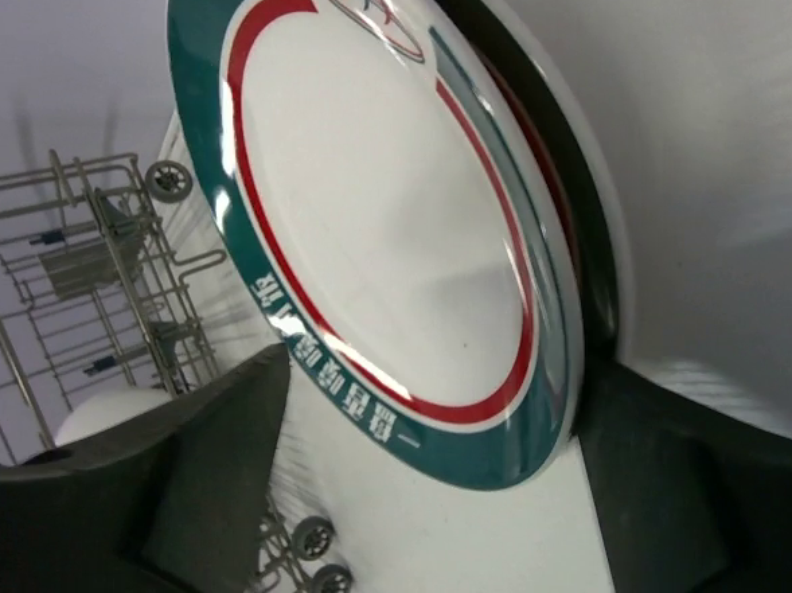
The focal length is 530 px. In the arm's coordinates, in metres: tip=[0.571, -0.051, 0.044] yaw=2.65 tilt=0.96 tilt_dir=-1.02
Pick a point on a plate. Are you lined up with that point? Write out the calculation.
Plate: pixel (370, 179)
Where the gripper would land if it went straight down: (506, 320)
Error right in the picture ≈ -0.062 m
Error up in the picture ≈ 0.035 m
Picture right, in the arm's axes = (cos(yaw), sin(yaw)) = (cos(2.65), sin(2.65)) = (-0.882, 0.472)
Picture up, in the arm's axes = (-sin(yaw), cos(yaw)) = (-0.472, -0.882)
Move = error right × picture right + error up × picture up = -0.062 × (-0.882, 0.472) + 0.035 × (-0.472, -0.882) = (0.038, -0.060) m
Goal = tip + move = (0.571, -0.051) + (0.038, -0.060) = (0.609, -0.111) m
Distance to move = √(0.038² + (-0.060)²) = 0.071 m
Lined up (within 0.02 m)? 0.071 ≥ 0.02, so no
